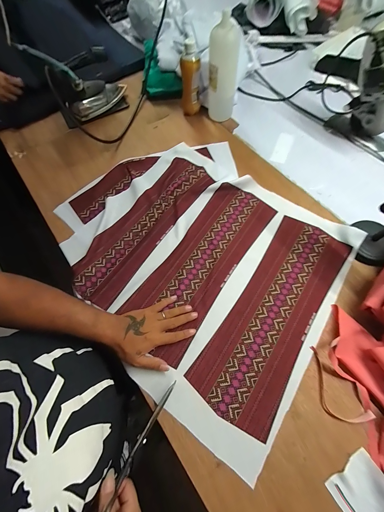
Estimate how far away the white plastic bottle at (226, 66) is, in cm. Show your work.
Edges: (227, 9), (219, 122)
True size ≈ 32.9 cm
Apparent size = √((227 - 219)² + (122 - 9)²) = 113 px
Focal length ≈ 220 px
Distance from the camera = focal length · true size / apparent size = 220 · 32.9 / 113 = 64.1 cm
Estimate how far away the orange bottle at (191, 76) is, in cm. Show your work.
Edges: (190, 36), (189, 116)
True size ≈ 24.0 cm
Apparent size = √((190 - 189)² + (116 - 36)²) = 80 px
Distance from the camera = focal length · true size / apparent size = 220 · 24.0 / 80 = 66.0 cm
